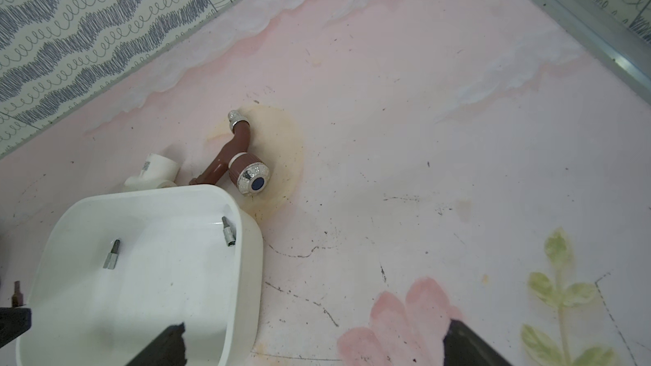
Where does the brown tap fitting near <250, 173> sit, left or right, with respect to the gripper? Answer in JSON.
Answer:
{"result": "left"}
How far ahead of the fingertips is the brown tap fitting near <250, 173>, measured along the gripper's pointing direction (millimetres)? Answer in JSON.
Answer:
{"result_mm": 192}
